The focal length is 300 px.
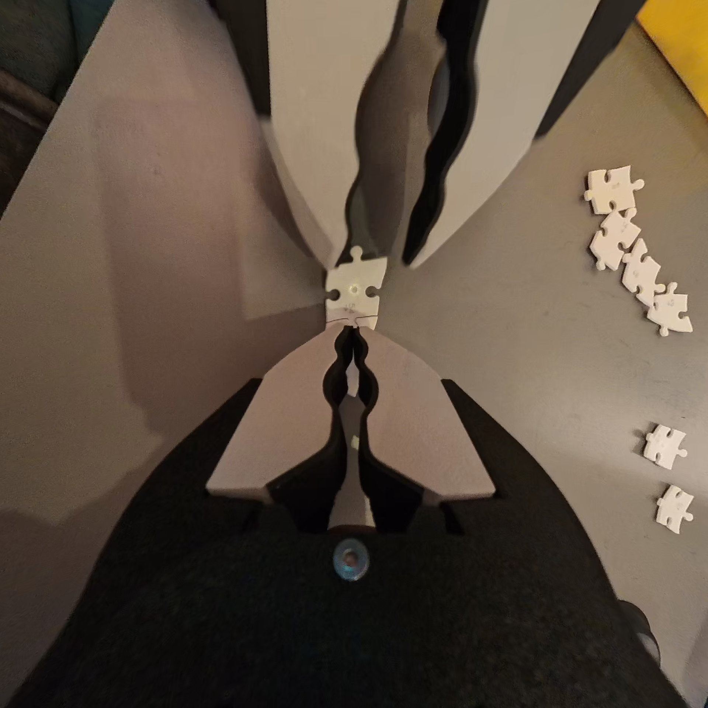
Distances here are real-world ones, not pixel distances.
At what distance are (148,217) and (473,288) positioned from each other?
156 mm

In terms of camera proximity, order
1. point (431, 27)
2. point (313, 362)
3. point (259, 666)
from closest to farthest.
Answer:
1. point (259, 666)
2. point (313, 362)
3. point (431, 27)

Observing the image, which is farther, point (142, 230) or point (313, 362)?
point (142, 230)

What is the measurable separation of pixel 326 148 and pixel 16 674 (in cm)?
23.5

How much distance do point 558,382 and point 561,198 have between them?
0.352 ft

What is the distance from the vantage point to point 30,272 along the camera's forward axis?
11.4cm

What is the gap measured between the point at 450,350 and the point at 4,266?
0.19 meters

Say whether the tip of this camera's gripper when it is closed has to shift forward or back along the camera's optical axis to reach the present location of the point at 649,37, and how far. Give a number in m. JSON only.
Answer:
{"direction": "forward", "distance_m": 0.030}

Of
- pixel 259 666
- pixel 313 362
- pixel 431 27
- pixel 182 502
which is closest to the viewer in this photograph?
pixel 259 666

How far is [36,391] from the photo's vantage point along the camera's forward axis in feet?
0.39

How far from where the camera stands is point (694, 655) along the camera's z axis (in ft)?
0.78

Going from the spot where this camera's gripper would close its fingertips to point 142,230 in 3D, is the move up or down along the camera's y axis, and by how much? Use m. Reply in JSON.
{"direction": "up", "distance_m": 0.040}

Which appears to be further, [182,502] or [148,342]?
[148,342]

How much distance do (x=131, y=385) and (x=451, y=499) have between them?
0.432 feet

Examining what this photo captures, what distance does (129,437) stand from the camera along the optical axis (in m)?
0.13

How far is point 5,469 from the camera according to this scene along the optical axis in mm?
117

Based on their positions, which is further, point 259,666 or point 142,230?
point 142,230

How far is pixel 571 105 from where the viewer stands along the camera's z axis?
0.17 m

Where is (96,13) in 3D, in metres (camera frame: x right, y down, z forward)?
(-0.158, -0.209, 0.182)

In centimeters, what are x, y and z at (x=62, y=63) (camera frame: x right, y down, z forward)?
(-16.8, -16.7, 17.1)

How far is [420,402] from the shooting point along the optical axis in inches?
3.38

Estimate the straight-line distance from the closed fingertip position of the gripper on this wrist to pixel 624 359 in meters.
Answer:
0.18

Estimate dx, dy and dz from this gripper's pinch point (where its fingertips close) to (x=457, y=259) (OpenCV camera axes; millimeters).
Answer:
(55, -40, 15)

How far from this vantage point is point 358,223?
143 mm

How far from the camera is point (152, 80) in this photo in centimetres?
11.8

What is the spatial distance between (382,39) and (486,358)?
0.469ft

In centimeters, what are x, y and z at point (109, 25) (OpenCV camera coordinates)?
(-9.3, -12.5, 11.3)
